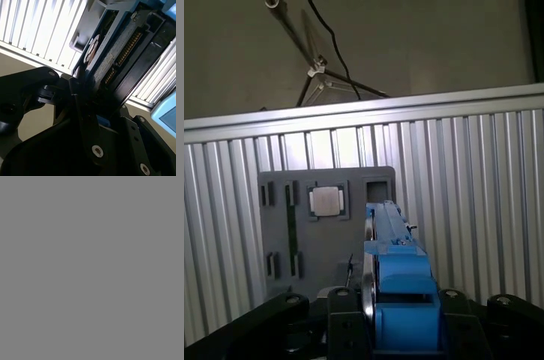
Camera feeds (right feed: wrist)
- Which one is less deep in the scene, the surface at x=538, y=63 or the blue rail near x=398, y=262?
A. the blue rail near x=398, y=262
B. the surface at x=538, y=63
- A.
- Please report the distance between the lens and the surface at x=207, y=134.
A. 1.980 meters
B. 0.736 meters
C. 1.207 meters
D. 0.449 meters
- D.
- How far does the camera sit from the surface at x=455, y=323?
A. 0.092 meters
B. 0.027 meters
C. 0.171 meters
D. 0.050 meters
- A.
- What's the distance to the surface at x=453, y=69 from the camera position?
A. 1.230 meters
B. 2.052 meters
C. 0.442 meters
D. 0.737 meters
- A.
